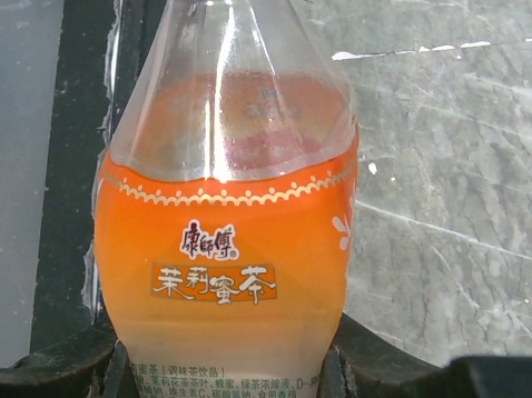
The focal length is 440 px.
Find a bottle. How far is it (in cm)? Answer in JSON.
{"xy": [227, 173], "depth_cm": 8.0}
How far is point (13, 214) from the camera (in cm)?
34.9
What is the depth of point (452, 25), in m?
0.301
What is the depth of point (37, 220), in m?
0.343
